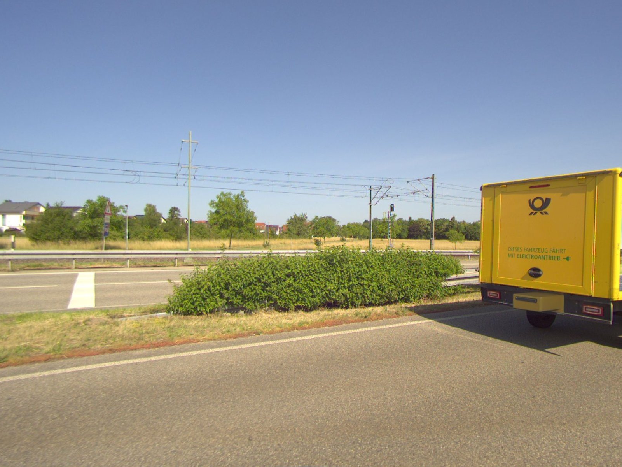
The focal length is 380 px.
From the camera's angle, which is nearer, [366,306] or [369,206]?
[366,306]

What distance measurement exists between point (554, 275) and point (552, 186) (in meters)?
0.90

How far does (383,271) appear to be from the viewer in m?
9.03

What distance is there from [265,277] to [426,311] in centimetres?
325

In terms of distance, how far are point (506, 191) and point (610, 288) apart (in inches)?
63.4

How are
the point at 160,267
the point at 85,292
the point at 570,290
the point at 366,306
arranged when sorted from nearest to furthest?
the point at 570,290 → the point at 366,306 → the point at 85,292 → the point at 160,267

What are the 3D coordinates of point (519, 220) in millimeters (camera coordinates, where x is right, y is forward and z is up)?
(2371, 4369, 144)

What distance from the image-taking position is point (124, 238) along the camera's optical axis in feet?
187

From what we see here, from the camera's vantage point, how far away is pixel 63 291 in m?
9.82

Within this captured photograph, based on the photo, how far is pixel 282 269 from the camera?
329 inches

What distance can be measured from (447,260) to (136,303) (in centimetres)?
650

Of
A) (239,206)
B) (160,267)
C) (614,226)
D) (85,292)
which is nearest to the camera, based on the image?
(614,226)

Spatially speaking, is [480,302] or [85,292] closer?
[480,302]

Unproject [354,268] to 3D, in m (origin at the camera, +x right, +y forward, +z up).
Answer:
(1.00, 8.92, -0.79)

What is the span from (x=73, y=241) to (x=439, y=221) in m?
52.1

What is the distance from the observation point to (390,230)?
2105 inches

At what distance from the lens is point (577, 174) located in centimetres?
411

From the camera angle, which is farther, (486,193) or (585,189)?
(486,193)

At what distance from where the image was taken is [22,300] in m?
8.51

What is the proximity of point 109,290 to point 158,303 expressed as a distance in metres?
2.93

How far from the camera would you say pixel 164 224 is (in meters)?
65.6

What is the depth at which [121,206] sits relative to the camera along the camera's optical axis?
40329 mm

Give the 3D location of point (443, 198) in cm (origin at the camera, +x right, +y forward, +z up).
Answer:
(181, 524, 46)
